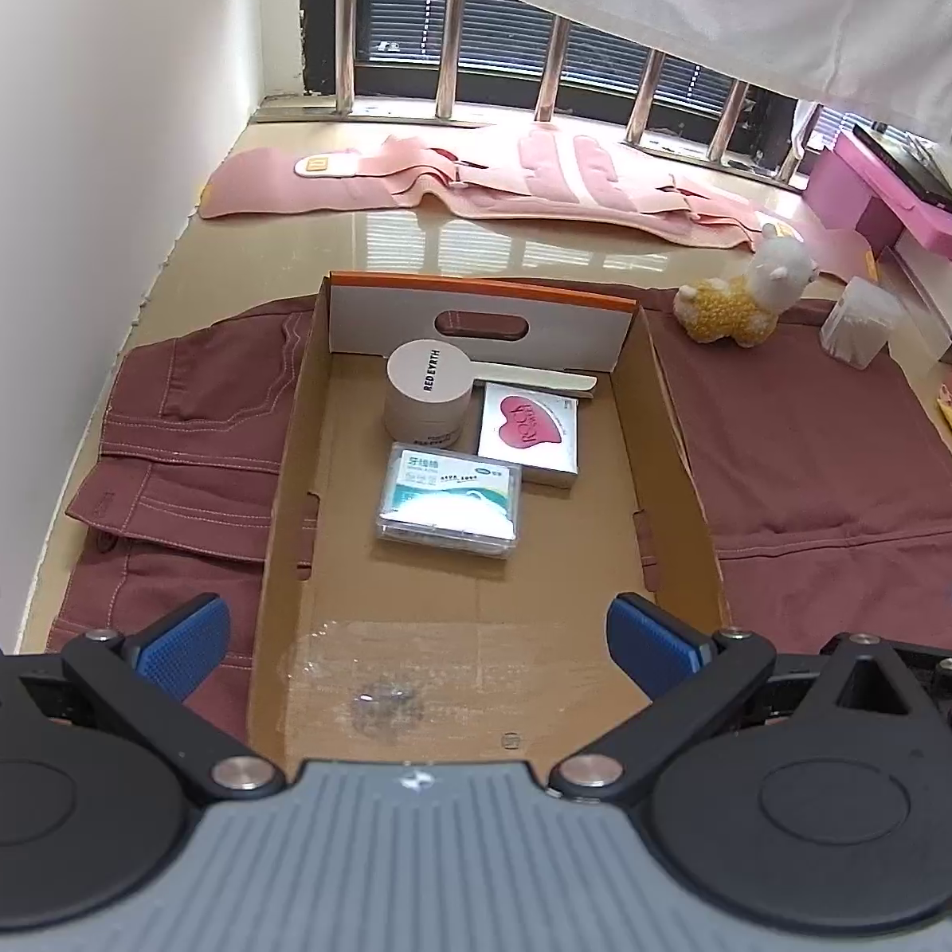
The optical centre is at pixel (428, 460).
where is the cream strip relative to the camera? answer as x, y, z in millimeters, using x forward, y left, z up.
Answer:
(418, -88, 53)
If the camera's axes are x forward, y left, z up, what are the coordinates of the yellow-and-white alpaca toy relative to the camera, in millimeters?
Answer:
(443, -280, 138)
where is the white round jar relative to the camera? answer as x, y, z in millimeters, using x forward, y left, z up.
Answer:
(355, -6, 36)
